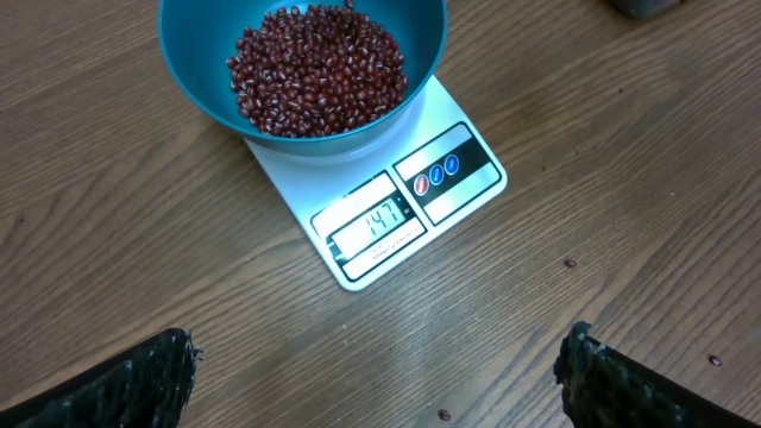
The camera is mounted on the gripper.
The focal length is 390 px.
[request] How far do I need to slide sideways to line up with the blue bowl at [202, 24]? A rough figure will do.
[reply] Left 5 in
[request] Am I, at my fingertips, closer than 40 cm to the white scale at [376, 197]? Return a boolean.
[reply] True
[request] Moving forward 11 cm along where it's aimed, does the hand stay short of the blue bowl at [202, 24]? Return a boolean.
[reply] True
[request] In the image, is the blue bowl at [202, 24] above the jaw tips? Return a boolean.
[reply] True
